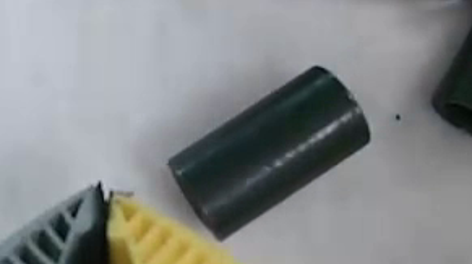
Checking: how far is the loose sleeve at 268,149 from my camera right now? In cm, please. about 13.5 centimetres
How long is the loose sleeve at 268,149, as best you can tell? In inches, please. about 1.4 inches
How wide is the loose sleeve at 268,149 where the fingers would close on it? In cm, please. about 1.8 centimetres
